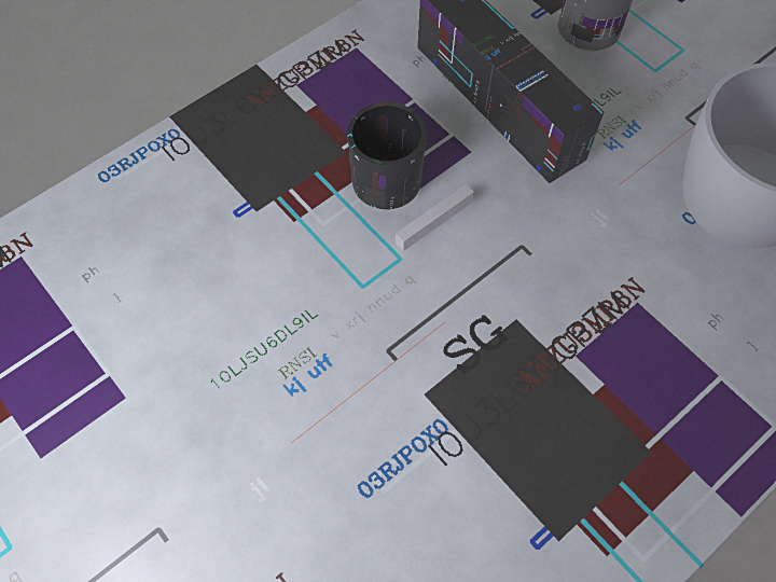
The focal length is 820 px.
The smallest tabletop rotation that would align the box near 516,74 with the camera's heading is 36 degrees.
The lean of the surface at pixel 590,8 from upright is 0 degrees.
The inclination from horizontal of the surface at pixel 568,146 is 90 degrees.
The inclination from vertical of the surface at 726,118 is 9 degrees.
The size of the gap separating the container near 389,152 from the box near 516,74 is 9 centimeters.
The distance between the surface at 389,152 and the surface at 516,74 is 14 centimeters.
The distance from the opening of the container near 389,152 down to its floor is 7 centimeters.
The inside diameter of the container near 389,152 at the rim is 6 centimeters.
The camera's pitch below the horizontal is 62 degrees.
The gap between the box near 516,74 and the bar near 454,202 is 7 centimeters.
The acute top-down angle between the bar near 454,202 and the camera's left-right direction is 39 degrees.
